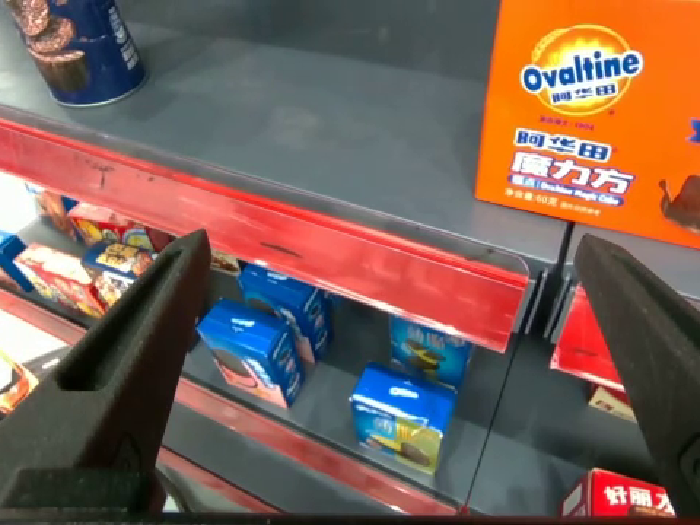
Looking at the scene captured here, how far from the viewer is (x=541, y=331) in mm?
231

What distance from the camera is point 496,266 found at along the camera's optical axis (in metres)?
0.22

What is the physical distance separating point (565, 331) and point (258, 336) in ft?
1.30

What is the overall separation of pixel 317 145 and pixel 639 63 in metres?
0.17

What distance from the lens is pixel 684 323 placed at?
0.09 meters

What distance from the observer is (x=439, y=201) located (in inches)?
9.62

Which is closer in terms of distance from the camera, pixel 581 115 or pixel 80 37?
pixel 581 115

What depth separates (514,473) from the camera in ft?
1.77

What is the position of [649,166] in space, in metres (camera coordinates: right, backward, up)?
(0.122, -0.191, 0.039)

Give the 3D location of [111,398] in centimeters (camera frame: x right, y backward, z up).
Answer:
(-3.7, -7.5, -2.1)

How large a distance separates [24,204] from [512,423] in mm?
893

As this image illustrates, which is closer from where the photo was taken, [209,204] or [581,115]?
[581,115]

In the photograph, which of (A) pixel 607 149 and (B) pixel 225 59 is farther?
(B) pixel 225 59

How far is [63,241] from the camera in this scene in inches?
33.10

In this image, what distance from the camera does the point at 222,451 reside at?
2.335 ft

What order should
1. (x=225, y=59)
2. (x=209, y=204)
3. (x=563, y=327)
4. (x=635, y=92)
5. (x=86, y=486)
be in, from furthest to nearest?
(x=225, y=59) > (x=209, y=204) > (x=563, y=327) > (x=635, y=92) > (x=86, y=486)

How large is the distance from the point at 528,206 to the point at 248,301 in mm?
441

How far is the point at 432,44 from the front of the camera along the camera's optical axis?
356 millimetres

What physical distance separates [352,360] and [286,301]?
0.14 meters

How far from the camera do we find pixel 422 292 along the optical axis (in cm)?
23.9

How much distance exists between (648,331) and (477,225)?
0.14 metres

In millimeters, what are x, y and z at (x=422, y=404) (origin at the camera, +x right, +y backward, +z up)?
(70, -464, -138)

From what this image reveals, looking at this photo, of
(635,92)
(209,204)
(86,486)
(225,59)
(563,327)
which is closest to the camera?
(86,486)
